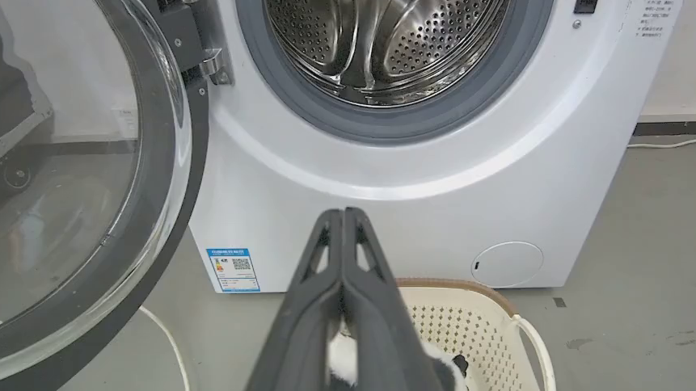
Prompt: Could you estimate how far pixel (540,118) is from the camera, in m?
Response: 0.490 m

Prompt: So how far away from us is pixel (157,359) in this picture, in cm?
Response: 64.2 cm

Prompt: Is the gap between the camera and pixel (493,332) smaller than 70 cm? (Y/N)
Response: Y

